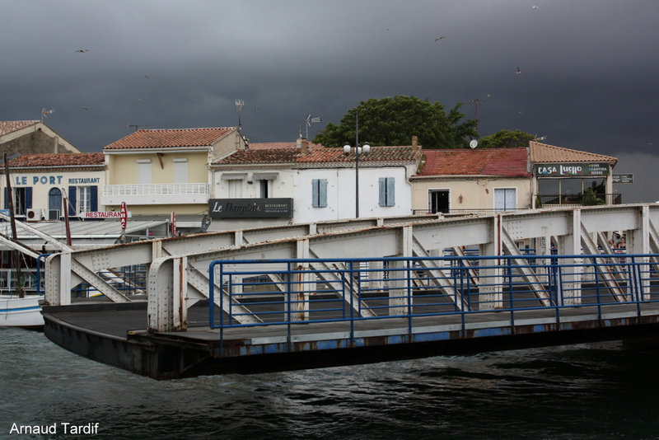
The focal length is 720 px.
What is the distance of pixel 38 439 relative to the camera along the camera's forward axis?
11727 mm

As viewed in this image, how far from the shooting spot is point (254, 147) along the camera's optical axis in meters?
76.7

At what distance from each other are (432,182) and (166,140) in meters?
19.5

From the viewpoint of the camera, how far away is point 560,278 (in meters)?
12.9

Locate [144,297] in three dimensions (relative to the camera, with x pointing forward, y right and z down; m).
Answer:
(19.47, -5.03, 2.10)

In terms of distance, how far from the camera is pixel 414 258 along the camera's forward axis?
11.4 metres

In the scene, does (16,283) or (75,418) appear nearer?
(75,418)

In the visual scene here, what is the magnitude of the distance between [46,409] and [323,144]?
177 feet

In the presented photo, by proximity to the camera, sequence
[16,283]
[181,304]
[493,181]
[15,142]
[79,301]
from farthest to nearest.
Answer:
[15,142], [493,181], [16,283], [79,301], [181,304]

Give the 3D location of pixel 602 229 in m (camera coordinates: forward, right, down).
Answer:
(17.44, 6.66, 0.23)

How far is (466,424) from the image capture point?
12.8m

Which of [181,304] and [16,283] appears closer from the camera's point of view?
[181,304]

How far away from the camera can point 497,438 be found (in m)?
11.9

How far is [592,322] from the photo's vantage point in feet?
42.5

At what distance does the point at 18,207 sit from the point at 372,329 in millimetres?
46649

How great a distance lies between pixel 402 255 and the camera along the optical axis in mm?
13203

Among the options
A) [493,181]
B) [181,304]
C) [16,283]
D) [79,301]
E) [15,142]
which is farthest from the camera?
[15,142]

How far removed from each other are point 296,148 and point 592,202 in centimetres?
2007

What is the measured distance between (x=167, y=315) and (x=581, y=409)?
8630 mm

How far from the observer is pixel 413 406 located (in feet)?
46.8

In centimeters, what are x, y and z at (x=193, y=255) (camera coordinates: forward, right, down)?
(1043, -199, 51)

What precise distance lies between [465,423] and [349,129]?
52323mm

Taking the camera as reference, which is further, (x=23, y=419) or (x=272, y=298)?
(x=272, y=298)
